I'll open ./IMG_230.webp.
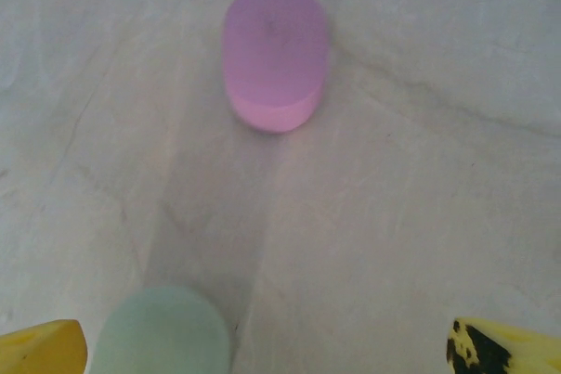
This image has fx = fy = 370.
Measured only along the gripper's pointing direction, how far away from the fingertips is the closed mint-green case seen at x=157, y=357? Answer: Approximately 2.4 cm
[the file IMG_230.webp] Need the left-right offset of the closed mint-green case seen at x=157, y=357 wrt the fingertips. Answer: Left by 3.8 cm
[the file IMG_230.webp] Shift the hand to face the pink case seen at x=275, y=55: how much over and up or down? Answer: Right by 0.4 cm; up by 6.1 cm
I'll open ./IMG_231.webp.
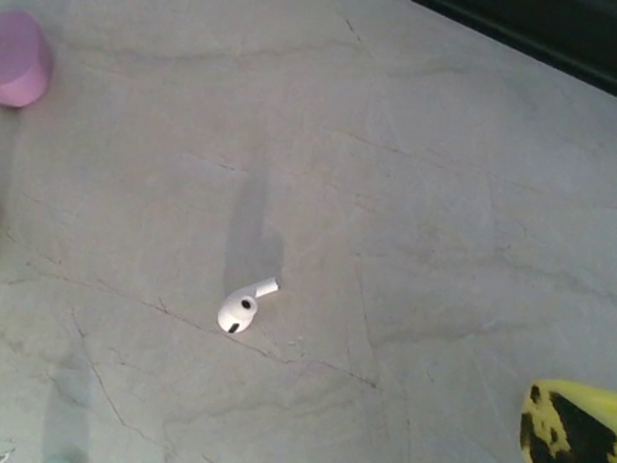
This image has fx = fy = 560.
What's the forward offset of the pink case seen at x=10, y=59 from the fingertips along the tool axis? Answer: Approximately 24.6 cm
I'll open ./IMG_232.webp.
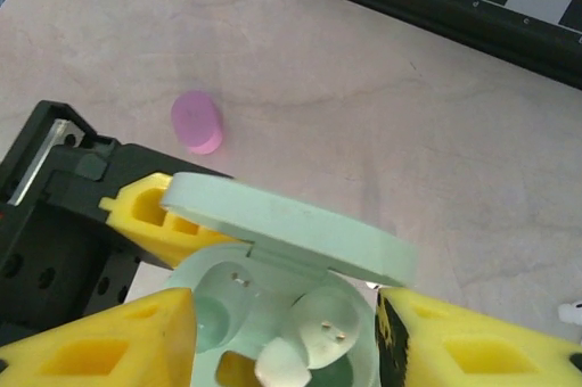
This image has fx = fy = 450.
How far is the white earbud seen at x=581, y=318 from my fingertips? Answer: Approximately 28.3 cm
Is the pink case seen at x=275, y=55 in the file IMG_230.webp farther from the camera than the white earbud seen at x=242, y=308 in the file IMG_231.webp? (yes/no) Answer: No
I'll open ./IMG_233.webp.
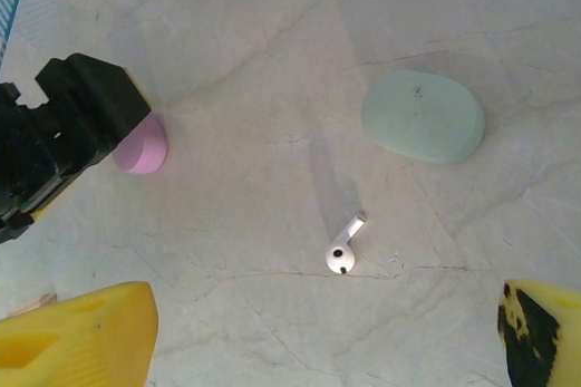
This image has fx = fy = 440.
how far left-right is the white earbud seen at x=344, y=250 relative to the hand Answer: Right by 1.1 cm
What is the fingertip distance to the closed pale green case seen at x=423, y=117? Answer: Approximately 12.9 cm
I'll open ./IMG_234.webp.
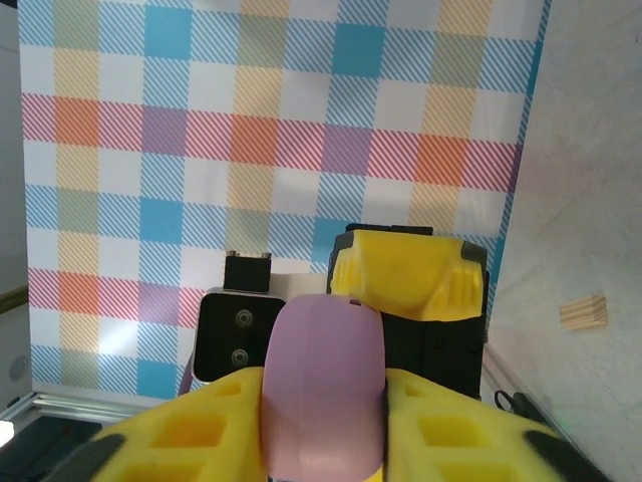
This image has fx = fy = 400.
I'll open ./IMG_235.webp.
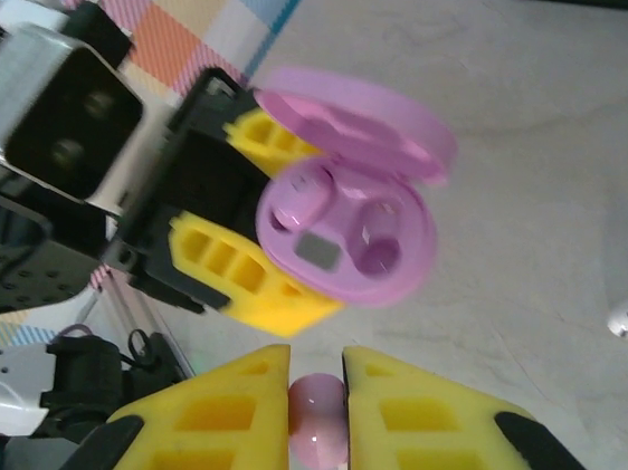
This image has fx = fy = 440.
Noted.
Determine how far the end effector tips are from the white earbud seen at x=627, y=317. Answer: Approximately 24.2 cm
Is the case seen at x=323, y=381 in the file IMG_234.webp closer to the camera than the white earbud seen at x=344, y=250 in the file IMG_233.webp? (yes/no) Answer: Yes
